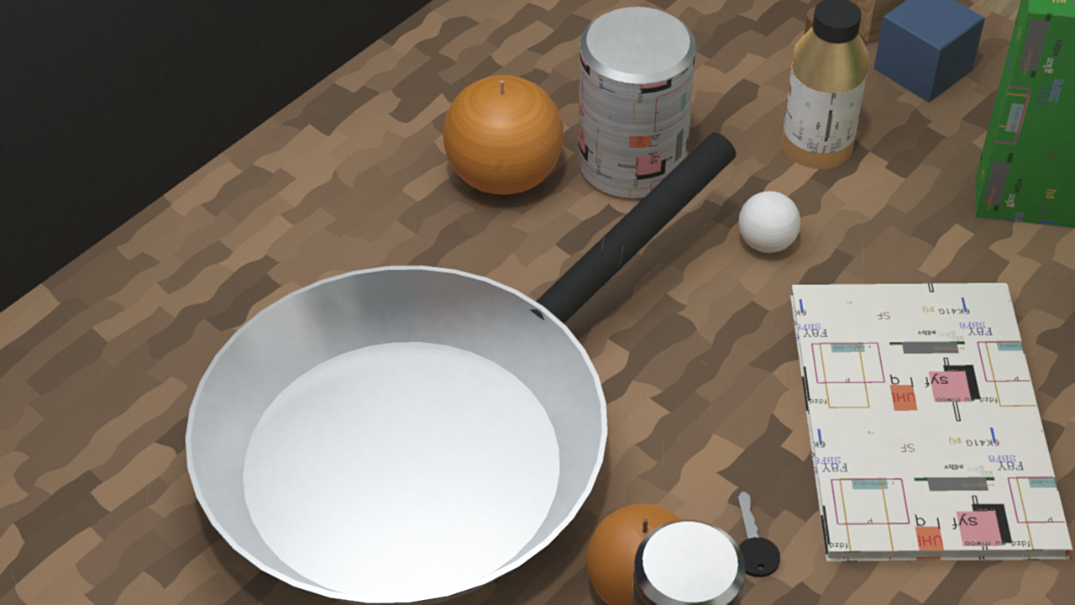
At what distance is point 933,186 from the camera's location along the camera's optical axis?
1.19 meters

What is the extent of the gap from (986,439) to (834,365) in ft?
0.33

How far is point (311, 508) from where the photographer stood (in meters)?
1.01

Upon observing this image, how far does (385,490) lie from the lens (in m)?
1.02

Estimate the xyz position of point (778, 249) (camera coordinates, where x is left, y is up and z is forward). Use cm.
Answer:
(-15.6, 3.4, 113.4)

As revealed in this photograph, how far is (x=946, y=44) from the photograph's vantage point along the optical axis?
1.21 metres

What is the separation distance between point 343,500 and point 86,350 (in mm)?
205

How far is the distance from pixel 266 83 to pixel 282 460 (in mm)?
400

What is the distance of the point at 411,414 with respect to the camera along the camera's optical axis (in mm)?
1058

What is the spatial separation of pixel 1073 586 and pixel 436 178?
19.32 inches

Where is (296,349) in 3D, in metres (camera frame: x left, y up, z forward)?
(0.147, -0.029, 1.074)

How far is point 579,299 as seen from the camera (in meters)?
1.07

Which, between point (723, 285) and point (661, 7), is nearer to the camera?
point (723, 285)

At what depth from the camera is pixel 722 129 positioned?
1.23m

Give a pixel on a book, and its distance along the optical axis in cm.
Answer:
(925, 425), 104.2 cm

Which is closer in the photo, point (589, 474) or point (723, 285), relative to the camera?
point (589, 474)

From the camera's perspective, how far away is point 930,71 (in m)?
1.22

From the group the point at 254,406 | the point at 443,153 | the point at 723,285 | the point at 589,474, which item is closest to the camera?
the point at 589,474

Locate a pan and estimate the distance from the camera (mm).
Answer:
(413,419), 1055 mm
